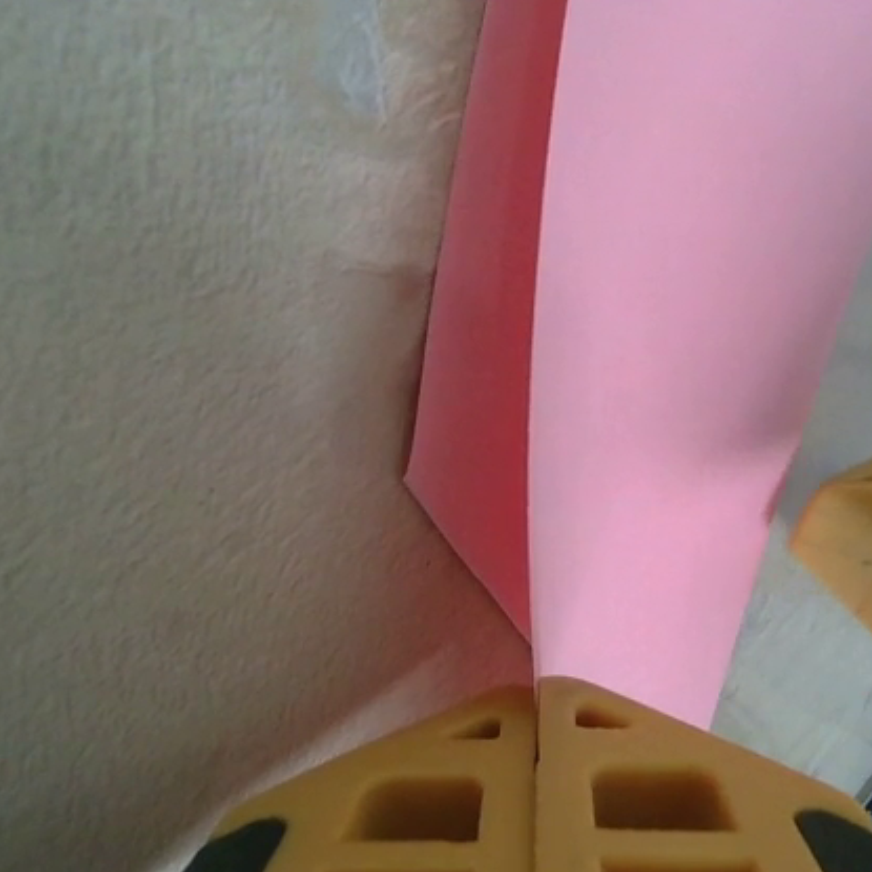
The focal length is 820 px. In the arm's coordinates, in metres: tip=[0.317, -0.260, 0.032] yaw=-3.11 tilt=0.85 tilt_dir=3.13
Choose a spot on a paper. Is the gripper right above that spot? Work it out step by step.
Paper: pixel (702, 276)
Spot straight below the gripper: (436, 649)
Gap right in the image: about 0.051 m
Gap up in the image: about 0.037 m
Image right, in the arm's axes = (cos(yaw), sin(yaw)) = (cos(-3.11), sin(-3.11)) = (-1.000, -0.032)
Image up, in the arm's axes = (-sin(yaw), cos(yaw)) = (0.032, -1.000)
Move = gap right * image right + gap up * image up = 0.051 * (-1.000, -0.032) + 0.037 * (0.032, -1.000) = (-0.050, -0.039) m
Goal = tip + move = (0.317, -0.260) + (-0.050, -0.039) = (0.267, -0.299) m
Distance to move = sqrt((-0.050)^2 + (-0.039)^2) = 0.063 m
Lined up (within 0.02 m)? 0.063 >= 0.02, so no
